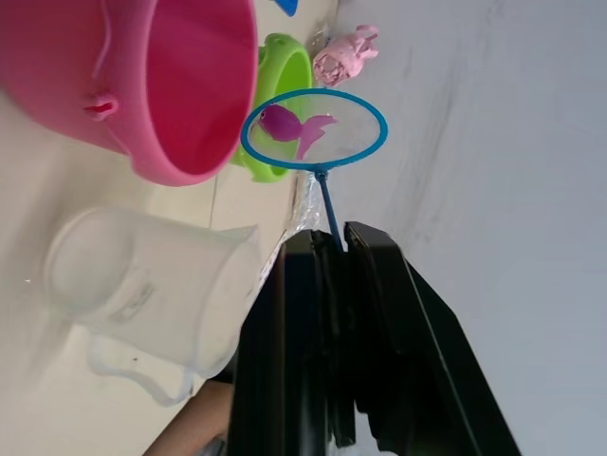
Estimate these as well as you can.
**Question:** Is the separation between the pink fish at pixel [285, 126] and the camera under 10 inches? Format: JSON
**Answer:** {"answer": true}

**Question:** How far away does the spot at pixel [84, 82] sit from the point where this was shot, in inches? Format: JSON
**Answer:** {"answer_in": 6.1}

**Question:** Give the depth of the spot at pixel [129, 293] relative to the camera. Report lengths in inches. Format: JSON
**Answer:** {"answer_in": 9.7}

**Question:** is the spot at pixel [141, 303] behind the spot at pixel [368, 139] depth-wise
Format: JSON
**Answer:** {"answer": true}

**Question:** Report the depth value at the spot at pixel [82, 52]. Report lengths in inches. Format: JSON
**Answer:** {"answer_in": 6.0}

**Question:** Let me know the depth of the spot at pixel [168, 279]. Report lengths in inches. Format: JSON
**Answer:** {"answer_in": 9.6}

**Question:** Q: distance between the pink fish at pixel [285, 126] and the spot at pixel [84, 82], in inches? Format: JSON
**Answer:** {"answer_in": 3.7}

